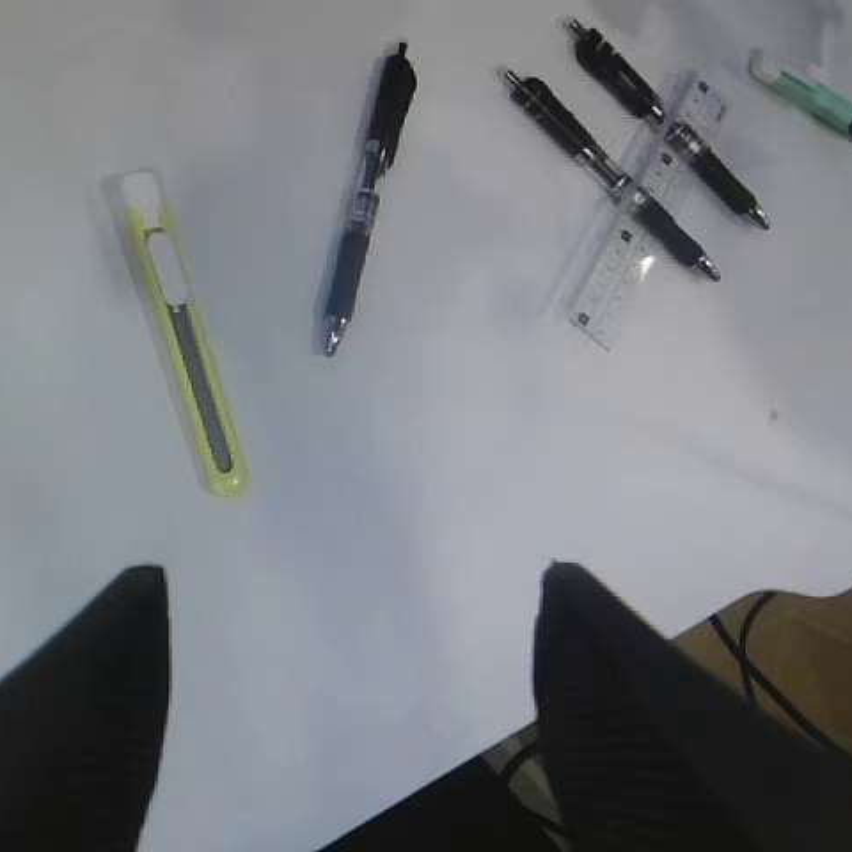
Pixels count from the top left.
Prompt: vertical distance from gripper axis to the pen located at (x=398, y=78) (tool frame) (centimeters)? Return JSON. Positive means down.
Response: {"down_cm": -6.5}

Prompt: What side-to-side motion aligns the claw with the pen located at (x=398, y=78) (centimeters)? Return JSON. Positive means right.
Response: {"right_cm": 2.2}

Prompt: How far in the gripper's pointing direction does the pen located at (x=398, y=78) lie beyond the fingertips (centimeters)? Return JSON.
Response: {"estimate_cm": 30.7}

